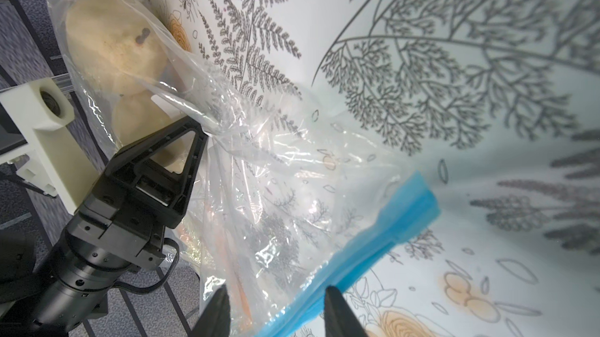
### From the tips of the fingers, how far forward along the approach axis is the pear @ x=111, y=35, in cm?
about 14.4 cm

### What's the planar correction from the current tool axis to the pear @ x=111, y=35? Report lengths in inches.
left: 4.7 in, then up: 2.8 in

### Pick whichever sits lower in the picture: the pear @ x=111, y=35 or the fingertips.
the fingertips

